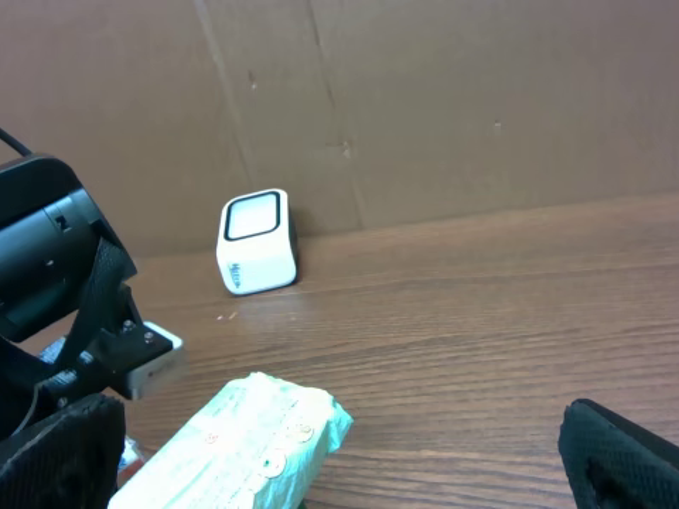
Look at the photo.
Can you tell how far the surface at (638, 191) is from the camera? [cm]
Its depth is about 54 centimeters.
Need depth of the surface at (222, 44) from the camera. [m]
0.58 meters, roughly.
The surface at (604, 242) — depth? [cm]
Looks like 47 centimeters.
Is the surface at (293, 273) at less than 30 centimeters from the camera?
no
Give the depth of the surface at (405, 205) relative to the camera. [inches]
25 inches from the camera.
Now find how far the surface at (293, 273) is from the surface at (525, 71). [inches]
Around 14 inches, point to point.
